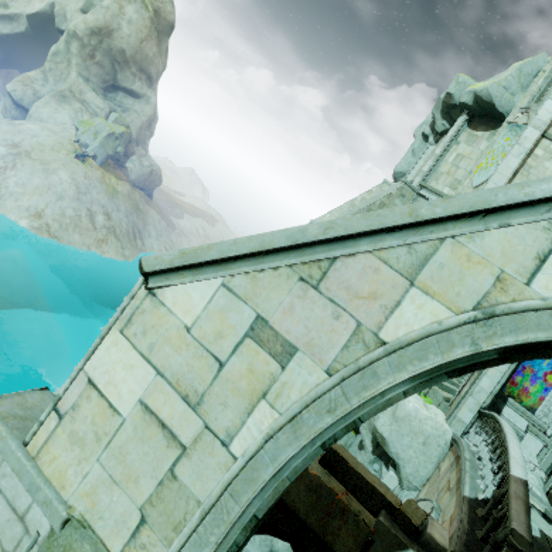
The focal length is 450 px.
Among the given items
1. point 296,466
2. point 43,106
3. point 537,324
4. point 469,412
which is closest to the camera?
point 537,324

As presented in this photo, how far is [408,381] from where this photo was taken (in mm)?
3847

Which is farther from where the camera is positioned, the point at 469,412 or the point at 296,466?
the point at 469,412

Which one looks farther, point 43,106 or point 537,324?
point 43,106

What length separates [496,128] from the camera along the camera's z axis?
2699 centimetres

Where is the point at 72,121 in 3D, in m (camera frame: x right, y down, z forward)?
(-23.49, -18.42, 53.76)

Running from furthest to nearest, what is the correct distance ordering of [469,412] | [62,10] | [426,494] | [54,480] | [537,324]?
1. [62,10]
2. [469,412]
3. [426,494]
4. [54,480]
5. [537,324]

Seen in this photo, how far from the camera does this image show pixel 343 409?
3.97 m

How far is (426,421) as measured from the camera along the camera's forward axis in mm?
15811

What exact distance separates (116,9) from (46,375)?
4788 cm

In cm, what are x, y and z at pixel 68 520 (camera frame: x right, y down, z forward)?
(-189, 223, 484)

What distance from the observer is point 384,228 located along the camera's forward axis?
12.6ft

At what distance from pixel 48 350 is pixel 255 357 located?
3121 cm

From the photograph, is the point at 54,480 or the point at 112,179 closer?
the point at 54,480

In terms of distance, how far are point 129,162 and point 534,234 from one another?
60.2 metres

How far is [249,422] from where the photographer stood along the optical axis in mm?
4290

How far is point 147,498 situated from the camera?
4613mm

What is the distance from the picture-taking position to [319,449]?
4.13 metres

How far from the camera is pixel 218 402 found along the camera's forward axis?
14.5 feet

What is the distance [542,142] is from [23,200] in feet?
143

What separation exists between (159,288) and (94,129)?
54.2m

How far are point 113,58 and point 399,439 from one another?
195 feet

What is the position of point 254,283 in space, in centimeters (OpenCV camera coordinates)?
(-18, 5, 438)
